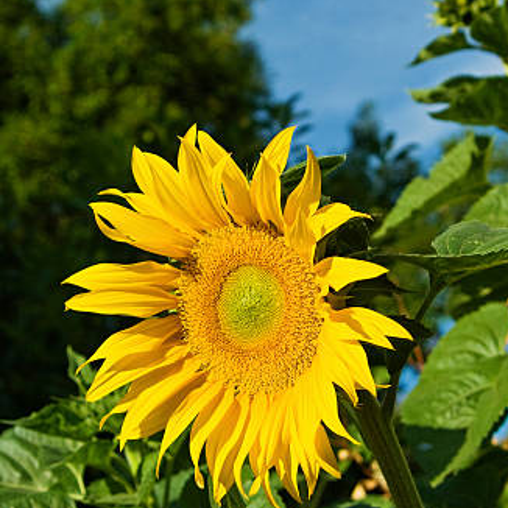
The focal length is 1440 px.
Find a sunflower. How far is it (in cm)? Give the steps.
Location: (231, 315)
Endpoints: (184, 137), (293, 496)
Apparent size = √((293 - 184)² + (496 - 137)²) = 375 px
Physical size ≈ 20.0 cm
Depth = focal length × physical size / apparent size = 1440 × 20.0 / 375 = 76.8 cm
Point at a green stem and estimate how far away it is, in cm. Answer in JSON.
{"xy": [399, 485], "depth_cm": 73.4}
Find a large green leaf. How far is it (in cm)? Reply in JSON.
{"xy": [483, 373], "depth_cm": 100.0}
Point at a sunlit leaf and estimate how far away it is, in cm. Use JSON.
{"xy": [480, 100], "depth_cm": 114.1}
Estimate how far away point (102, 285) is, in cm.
76.9
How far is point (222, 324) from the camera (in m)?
0.78
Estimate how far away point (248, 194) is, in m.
0.76
